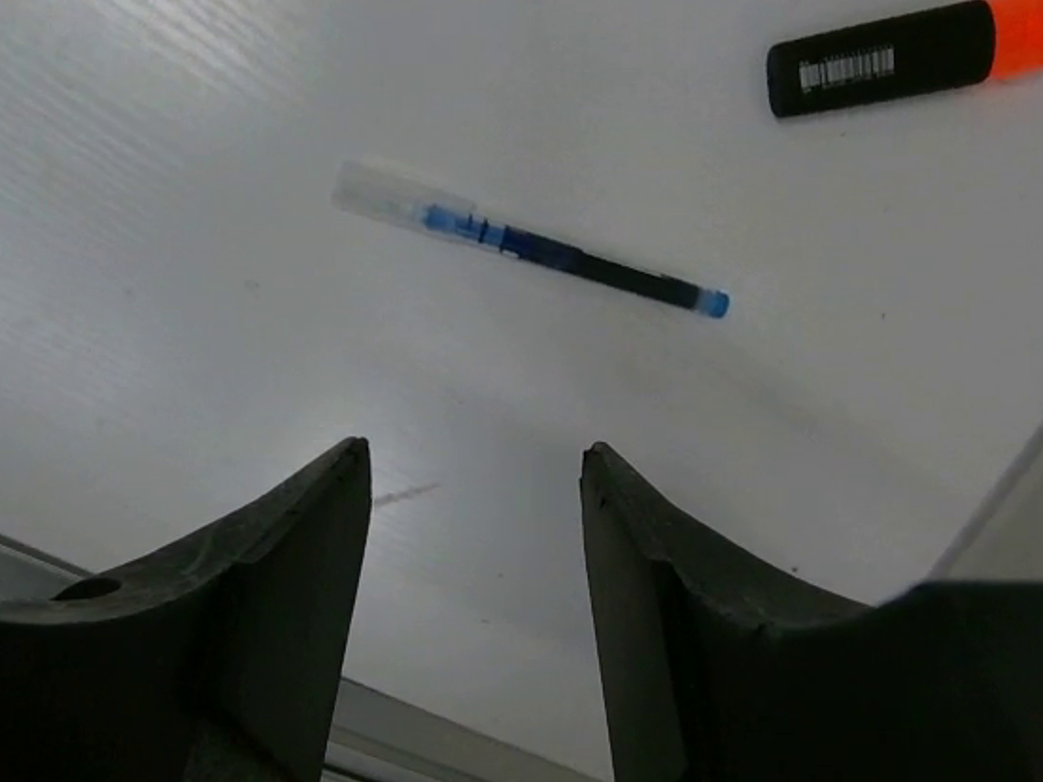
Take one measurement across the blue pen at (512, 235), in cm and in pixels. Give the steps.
Physical size ≈ 14.2 cm
Opposite edges: (336, 182), (729, 301)
Size in pixels = √((729 - 336)² + (301 - 182)²) = 411 px
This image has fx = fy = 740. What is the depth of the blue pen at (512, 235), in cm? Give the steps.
Distance = focal length · physical size / size in pixels = 740 · 14.2 / 411 = 25.6 cm
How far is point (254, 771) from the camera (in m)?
0.083
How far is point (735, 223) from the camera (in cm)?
26.0
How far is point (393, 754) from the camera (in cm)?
29.3
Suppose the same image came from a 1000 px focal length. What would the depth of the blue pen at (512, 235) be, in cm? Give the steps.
Distance = focal length · physical size / size in pixels = 1000 · 14.2 / 411 = 34.5 cm
